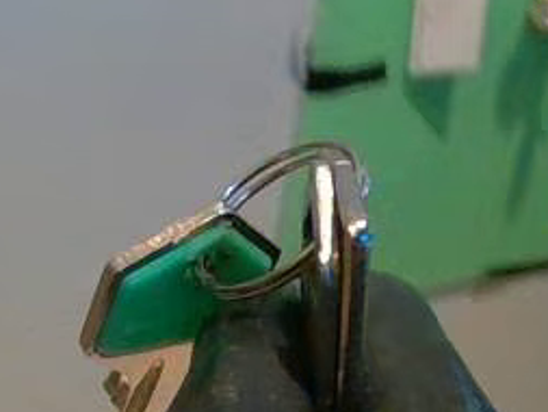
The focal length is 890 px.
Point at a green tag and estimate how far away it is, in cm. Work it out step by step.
Pixel: (150, 304)
Opposite edges: (86, 328), (275, 248)
Size in the image = √((275 - 86)² + (328 - 248)²) = 205 px
Real size ≈ 2.3 cm
Distance = focal length × real size / size in the image = 890 × 2.3 / 205 = 10.0 cm
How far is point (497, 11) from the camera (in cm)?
55.8
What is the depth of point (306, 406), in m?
0.07
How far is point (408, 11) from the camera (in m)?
0.52
